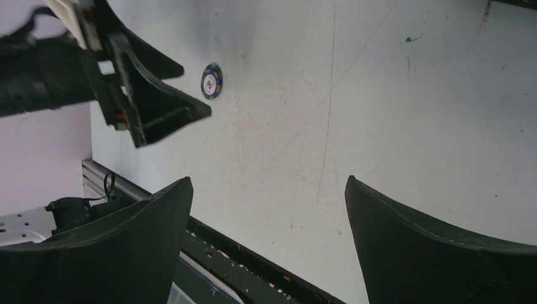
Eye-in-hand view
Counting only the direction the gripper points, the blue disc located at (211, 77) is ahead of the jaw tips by 8.8 in.
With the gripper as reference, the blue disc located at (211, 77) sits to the left.
